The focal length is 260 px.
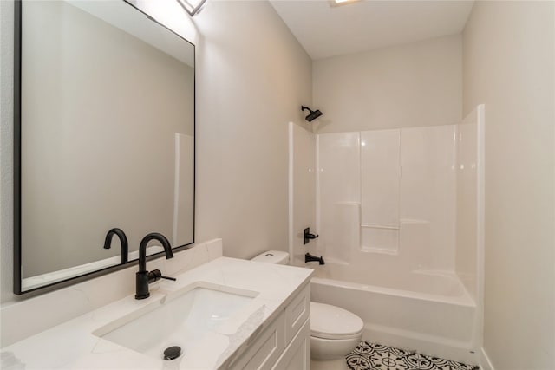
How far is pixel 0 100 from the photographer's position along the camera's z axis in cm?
67

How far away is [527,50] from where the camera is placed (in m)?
1.21

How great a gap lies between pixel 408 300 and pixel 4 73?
95.3 inches

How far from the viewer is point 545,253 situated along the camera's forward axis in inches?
41.4

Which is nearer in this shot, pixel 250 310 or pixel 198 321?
pixel 250 310

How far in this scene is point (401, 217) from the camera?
265 cm

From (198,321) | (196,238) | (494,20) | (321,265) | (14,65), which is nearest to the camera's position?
(14,65)

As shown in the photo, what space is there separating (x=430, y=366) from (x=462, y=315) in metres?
0.42

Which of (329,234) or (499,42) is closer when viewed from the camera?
(499,42)

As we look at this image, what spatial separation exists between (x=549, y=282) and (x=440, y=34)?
7.77 ft

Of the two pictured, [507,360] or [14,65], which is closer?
[14,65]

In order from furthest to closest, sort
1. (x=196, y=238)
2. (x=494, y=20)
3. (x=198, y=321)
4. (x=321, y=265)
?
(x=321, y=265)
(x=494, y=20)
(x=196, y=238)
(x=198, y=321)

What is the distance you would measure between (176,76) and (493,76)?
1.88 m

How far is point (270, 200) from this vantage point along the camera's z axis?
80.0 inches

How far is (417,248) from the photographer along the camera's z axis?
2.57 m

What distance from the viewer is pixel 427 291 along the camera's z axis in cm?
247

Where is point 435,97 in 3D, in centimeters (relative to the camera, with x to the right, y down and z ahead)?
(154, -85, 256)

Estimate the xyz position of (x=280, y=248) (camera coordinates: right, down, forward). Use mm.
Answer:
(25, 521, 2166)

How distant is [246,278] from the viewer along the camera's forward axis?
1.10 meters

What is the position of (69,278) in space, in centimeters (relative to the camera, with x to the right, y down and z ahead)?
(-63, 28, 79)

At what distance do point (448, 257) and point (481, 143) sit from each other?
3.81 ft

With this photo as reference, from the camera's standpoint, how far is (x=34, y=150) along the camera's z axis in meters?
0.73

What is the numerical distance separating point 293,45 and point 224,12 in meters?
1.14
